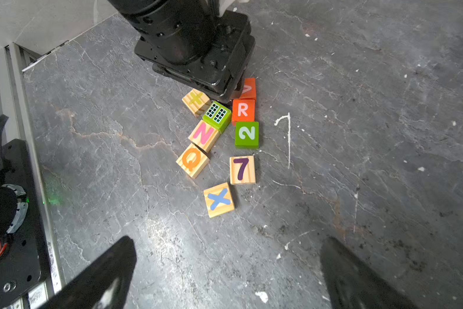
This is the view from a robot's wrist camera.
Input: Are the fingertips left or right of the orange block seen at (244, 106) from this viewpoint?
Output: Left
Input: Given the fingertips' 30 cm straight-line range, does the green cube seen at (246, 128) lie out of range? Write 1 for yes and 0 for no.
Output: 0
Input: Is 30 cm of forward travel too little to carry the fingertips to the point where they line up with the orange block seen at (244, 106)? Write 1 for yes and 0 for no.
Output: 0
